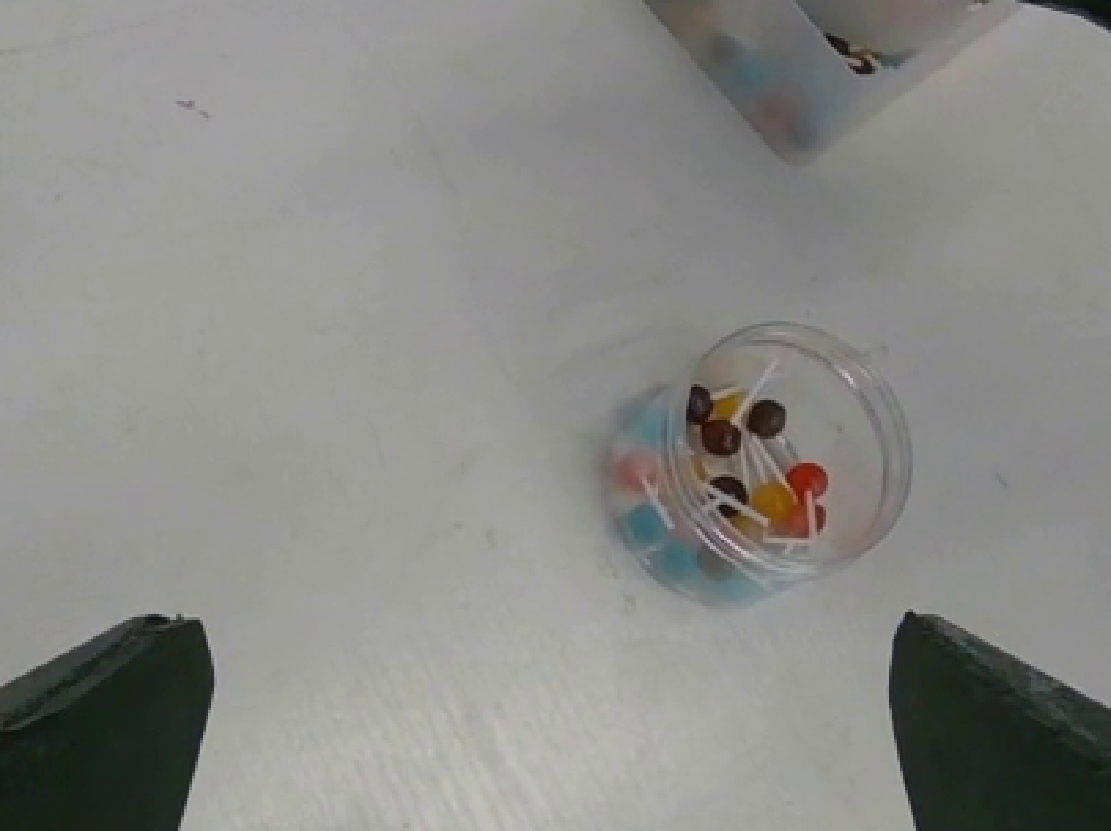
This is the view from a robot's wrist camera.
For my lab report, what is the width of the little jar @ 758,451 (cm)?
8.8 centimeters

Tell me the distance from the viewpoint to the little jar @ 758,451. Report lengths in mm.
431 millimeters

